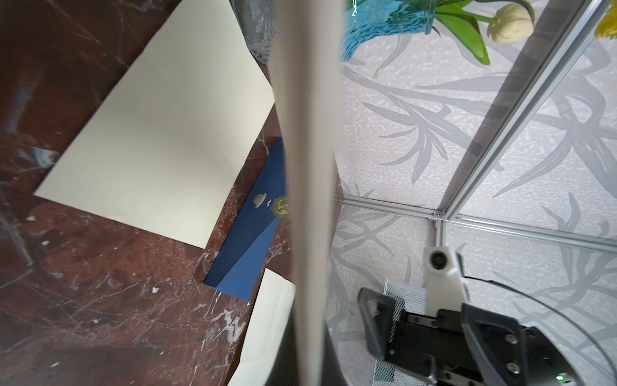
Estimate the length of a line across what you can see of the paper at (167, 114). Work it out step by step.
Actual size ≈ 14.5 cm
Opposite edges: (113, 89), (248, 153)
Size in the image = √((248 - 113)² + (153 - 89)²) = 149 px
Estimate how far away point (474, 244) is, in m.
0.77
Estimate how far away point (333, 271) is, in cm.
84.9
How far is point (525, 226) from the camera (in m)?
0.73
